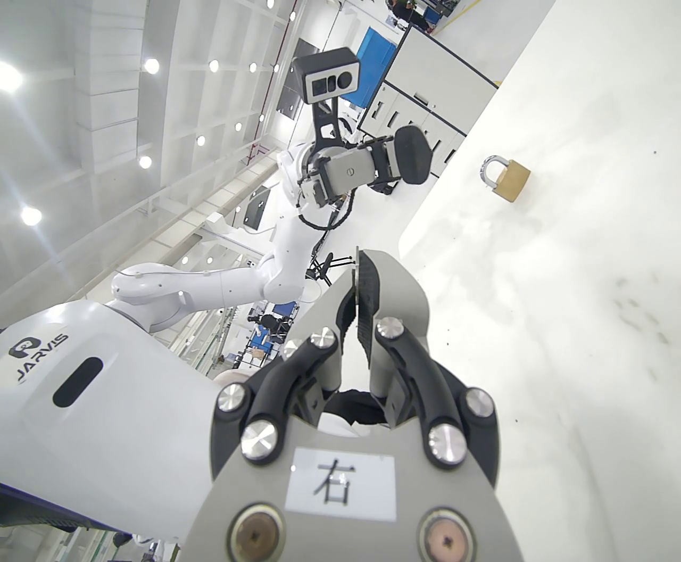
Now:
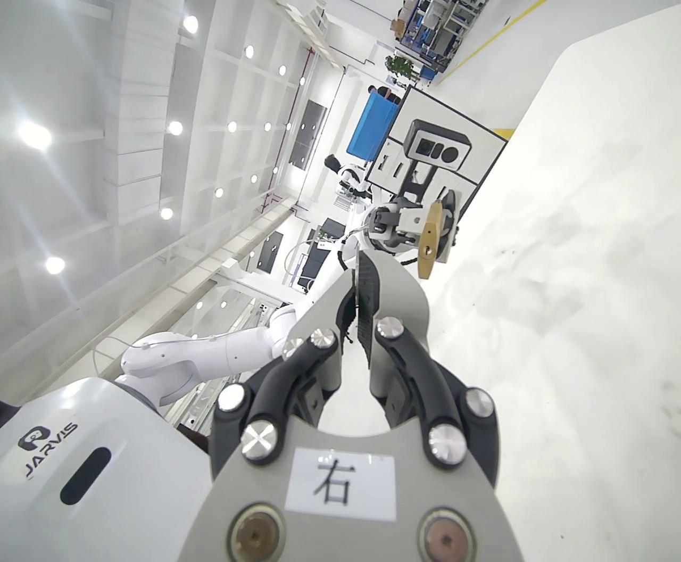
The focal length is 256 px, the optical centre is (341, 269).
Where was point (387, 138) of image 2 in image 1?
[383, 83]
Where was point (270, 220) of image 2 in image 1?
[256, 173]
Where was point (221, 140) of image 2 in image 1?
[201, 81]
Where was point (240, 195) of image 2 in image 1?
[224, 144]
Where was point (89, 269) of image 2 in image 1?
[67, 221]
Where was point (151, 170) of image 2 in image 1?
[127, 113]
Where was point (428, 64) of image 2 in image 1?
[433, 5]
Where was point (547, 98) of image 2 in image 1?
[544, 32]
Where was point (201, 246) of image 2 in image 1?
[183, 198]
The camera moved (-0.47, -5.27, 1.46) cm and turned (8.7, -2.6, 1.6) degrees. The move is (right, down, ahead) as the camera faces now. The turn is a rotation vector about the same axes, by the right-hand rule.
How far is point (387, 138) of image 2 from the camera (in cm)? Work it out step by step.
Match in image 1: (383, 83)
Lens distortion: small
With the camera's turn undone = (383, 83) rotated by (-8.7, 2.6, -1.6) degrees = (386, 135)
Disparity in y = 135 − 138 = -3 px, too small to triangulate
Depth ≈ 183.7 cm
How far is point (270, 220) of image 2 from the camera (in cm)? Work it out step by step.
Match in image 1: (256, 173)
Lens distortion: small
With the camera's turn undone = (256, 173) rotated by (-8.7, 2.6, -1.6) degrees = (270, 218)
Disparity in y = 218 − 220 = -2 px, too small to triangulate
Depth ≈ 605.4 cm
